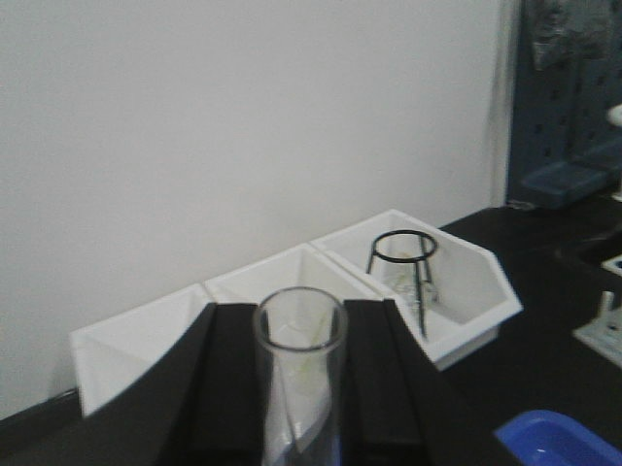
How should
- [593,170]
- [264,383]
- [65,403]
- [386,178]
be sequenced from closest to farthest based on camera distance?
[264,383] < [65,403] < [386,178] < [593,170]

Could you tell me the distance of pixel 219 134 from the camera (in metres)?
0.63

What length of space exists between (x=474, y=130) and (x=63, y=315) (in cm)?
72.4

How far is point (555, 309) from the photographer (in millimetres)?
658

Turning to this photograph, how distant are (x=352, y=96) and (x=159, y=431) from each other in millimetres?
689

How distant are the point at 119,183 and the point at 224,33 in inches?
8.90

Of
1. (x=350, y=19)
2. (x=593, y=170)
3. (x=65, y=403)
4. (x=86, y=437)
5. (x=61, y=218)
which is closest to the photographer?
(x=86, y=437)

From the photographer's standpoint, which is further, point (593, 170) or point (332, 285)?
point (593, 170)

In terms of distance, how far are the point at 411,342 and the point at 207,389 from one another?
1.68 inches

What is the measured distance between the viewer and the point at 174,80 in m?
0.58

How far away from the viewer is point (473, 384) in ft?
1.83

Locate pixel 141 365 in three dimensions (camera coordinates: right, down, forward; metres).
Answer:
(-0.196, 0.186, 0.596)

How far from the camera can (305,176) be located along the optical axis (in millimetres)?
721

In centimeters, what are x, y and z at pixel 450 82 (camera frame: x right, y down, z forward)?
(25.2, -22.4, 80.3)

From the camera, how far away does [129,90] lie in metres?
0.56

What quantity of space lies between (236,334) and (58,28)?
51.9cm

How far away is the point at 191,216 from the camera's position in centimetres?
64.8

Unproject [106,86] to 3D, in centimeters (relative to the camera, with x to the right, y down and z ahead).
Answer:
(-22.0, -14.7, 54.7)

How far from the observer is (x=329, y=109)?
0.70 m

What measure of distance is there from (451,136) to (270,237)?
0.38 meters

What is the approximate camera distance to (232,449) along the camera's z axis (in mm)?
77

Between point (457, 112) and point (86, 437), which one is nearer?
point (86, 437)

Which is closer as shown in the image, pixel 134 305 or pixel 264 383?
pixel 264 383
